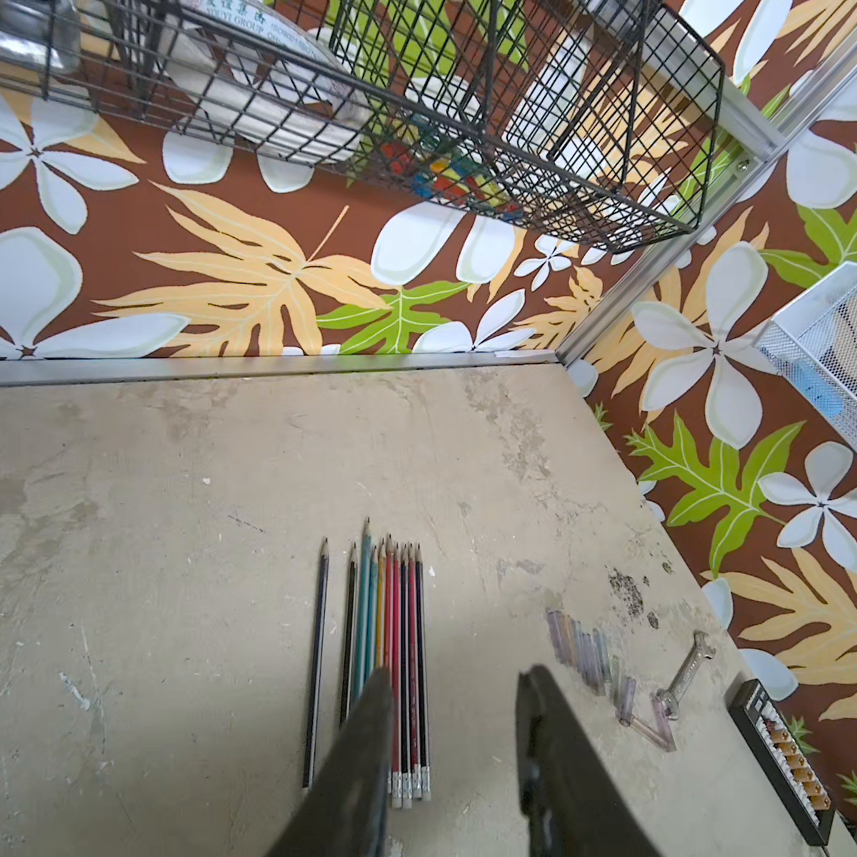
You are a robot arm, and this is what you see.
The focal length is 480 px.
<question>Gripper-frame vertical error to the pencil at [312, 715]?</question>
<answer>down 238 millimeters</answer>
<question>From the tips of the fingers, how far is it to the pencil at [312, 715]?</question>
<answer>approximately 302 millimeters</answer>
